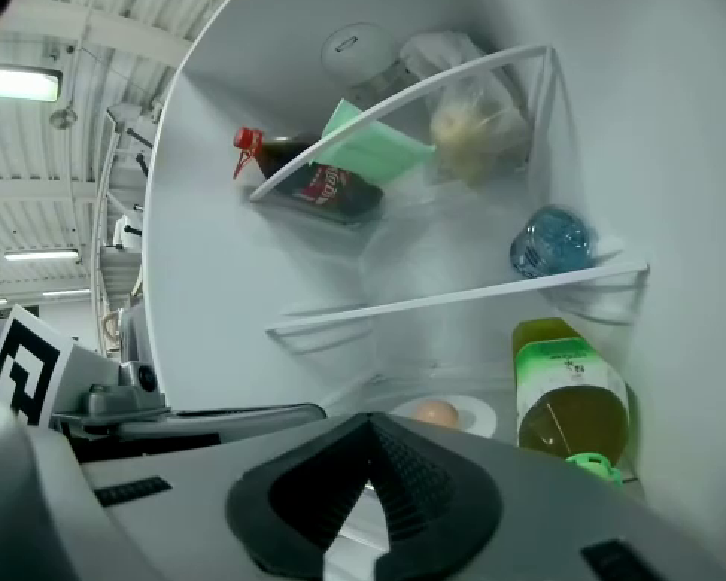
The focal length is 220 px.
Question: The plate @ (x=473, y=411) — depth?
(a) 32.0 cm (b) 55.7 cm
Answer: (a) 32.0 cm

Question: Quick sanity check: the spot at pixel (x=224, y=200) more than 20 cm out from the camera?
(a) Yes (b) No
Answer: (a) Yes

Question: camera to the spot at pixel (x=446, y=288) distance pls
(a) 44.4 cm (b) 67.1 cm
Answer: (a) 44.4 cm

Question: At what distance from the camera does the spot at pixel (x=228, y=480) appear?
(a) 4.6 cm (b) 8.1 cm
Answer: (a) 4.6 cm

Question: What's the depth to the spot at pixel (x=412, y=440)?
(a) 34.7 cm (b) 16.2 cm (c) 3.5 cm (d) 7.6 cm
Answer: (d) 7.6 cm

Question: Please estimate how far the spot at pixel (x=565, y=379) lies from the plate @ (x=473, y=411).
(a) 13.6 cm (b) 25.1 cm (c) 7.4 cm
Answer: (b) 25.1 cm

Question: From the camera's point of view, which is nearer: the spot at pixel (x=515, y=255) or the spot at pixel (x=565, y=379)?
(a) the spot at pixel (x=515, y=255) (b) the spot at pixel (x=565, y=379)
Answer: (b) the spot at pixel (x=565, y=379)

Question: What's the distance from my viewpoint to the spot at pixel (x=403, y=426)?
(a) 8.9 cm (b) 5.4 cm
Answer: (a) 8.9 cm

